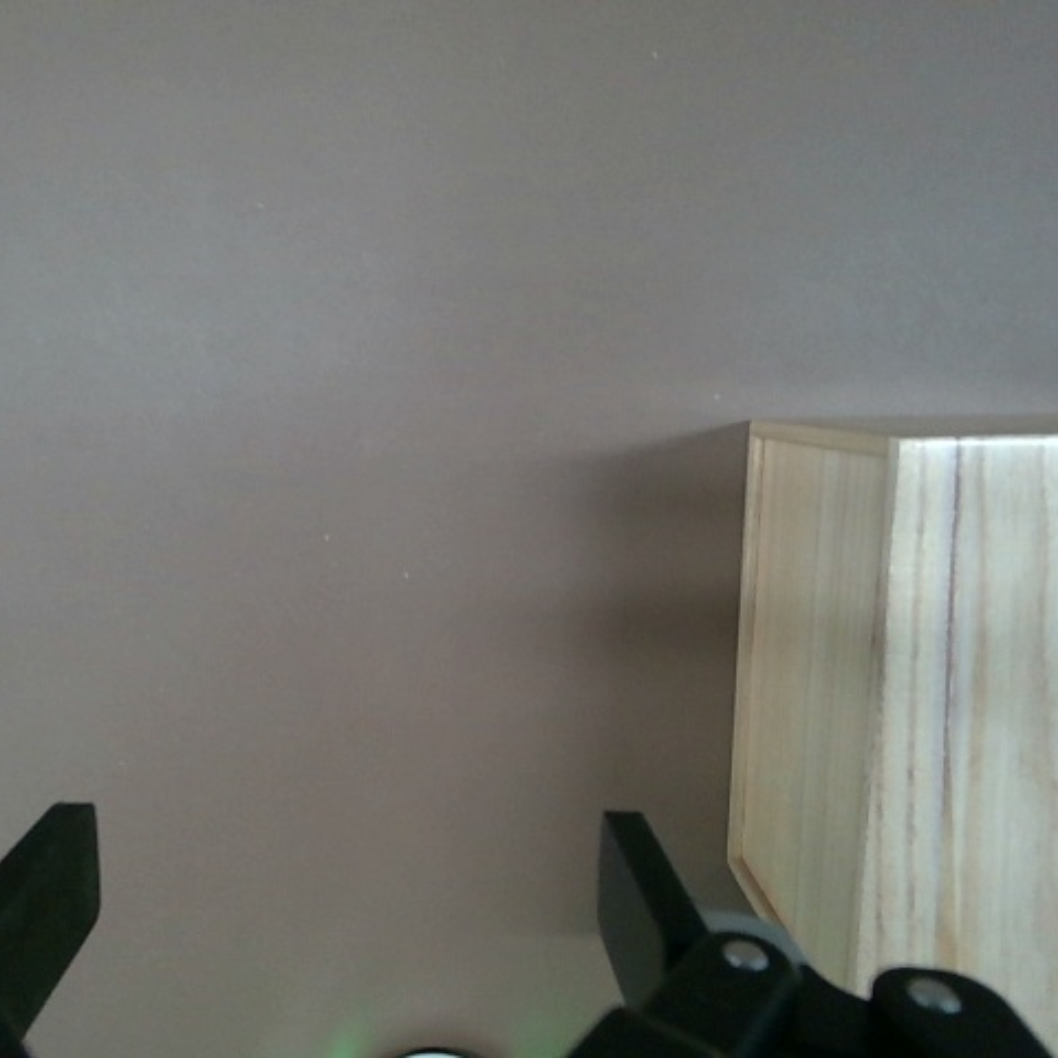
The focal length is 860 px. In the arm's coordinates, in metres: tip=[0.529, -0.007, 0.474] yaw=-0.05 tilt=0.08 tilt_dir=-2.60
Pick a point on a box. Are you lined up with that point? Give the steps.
Box: pixel (915, 706)
Going straight down, the gripper lands at: (432, 537)
Error right in the image ≈ 0.247 m
Error up in the image ≈ -0.059 m
Image right, in the arm's axes = (cos(yaw), sin(yaw)) = (cos(-0.05), sin(-0.05)) = (0.999, -0.050)
Image up, in the arm's axes = (-sin(yaw), cos(yaw)) = (0.050, 0.999)
Move = error right × image right + error up × image up = 0.247 × (0.999, -0.050) + (-0.059) × (0.050, 0.999) = (0.244, -0.071) m
Target = tip + move = (0.529, -0.007) + (0.244, -0.071) = (0.773, -0.078) m
Distance to move = √(0.244² + (-0.071)²) = 0.254 m
Lined up (within 0.02 m)? 0.254 ≥ 0.02, so no
